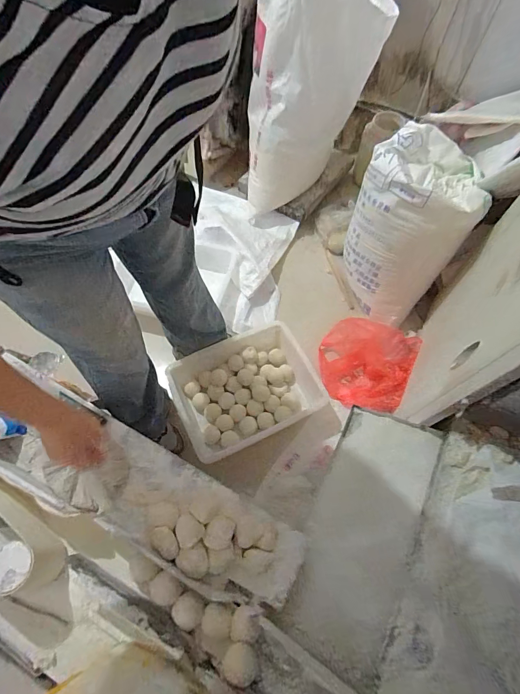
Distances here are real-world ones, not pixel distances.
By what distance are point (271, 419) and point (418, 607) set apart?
0.598 meters

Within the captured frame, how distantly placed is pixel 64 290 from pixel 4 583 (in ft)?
1.500

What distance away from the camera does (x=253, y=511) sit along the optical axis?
27.47 inches

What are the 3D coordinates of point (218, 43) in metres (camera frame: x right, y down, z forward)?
(-0.026, -0.189, 0.222)

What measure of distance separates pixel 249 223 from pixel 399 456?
3.382 feet

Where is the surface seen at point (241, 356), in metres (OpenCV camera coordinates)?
(-0.063, 0.031, 1.169)

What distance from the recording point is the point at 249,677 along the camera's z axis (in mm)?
548

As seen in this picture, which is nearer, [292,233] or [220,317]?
[220,317]

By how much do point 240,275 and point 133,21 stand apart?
1105 millimetres

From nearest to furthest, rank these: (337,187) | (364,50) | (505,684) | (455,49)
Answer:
1. (505,684)
2. (364,50)
3. (455,49)
4. (337,187)

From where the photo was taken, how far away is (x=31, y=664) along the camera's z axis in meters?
0.586

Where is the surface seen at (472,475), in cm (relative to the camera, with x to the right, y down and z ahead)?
(40.5, 24.4, 67.8)

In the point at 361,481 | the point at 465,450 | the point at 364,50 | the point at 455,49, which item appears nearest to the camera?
the point at 465,450

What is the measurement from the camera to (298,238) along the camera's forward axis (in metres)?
1.472

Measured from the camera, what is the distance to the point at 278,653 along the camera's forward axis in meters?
0.573

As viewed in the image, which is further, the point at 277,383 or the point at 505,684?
the point at 277,383

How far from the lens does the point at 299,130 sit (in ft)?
3.869

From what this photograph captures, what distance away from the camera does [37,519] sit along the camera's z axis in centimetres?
67.1

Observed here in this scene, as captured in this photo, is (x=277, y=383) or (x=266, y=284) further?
(x=266, y=284)

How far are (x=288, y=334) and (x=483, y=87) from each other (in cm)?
106.4

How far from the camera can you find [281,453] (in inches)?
43.08

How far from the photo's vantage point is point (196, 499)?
693mm

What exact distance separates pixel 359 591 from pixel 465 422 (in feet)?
1.288
